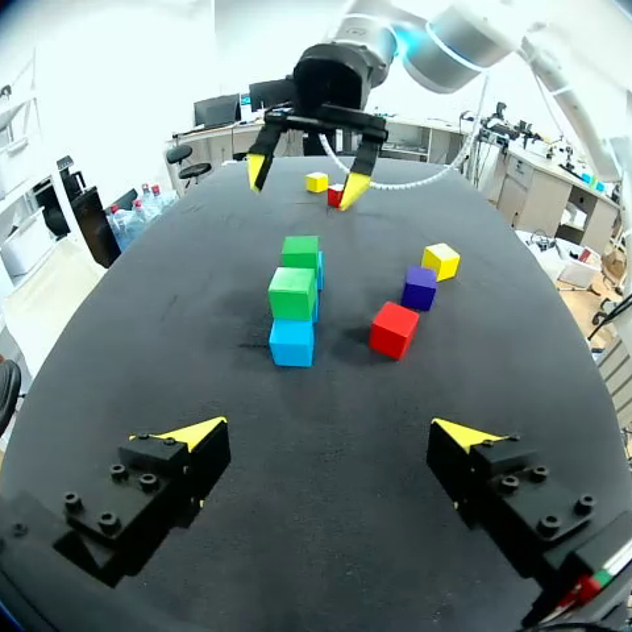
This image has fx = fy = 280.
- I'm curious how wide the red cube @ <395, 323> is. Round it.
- 3 cm
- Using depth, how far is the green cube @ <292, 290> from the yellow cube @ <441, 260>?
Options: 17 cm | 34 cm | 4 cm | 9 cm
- 17 cm
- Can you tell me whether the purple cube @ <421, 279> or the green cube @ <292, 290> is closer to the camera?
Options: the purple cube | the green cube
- the green cube
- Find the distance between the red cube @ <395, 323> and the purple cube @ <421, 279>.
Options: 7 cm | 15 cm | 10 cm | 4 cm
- 7 cm
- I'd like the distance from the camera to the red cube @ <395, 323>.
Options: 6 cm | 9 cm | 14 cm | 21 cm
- 21 cm
